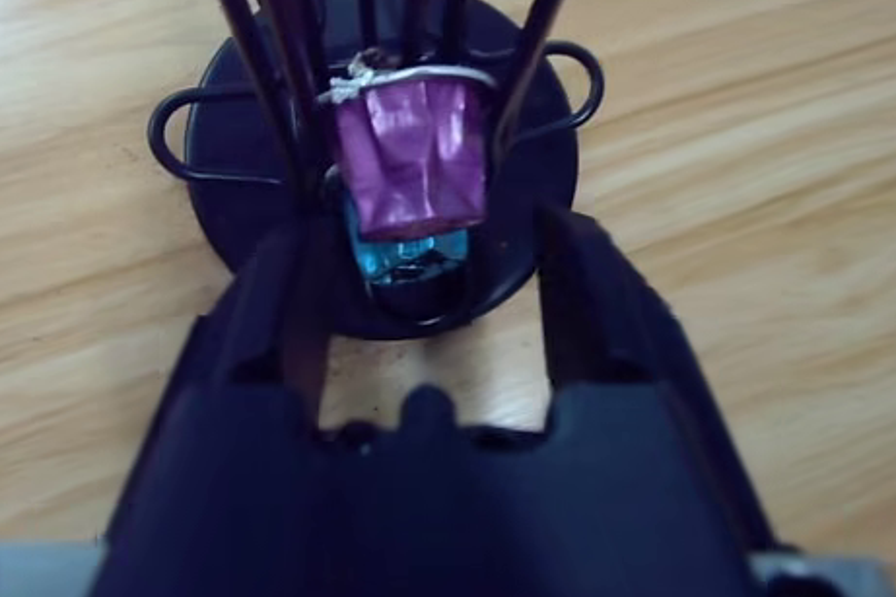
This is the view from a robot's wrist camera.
### How wide is the purple capsule where the fingers would close on it? Answer in a sentence.
The true width of the purple capsule is 26mm.

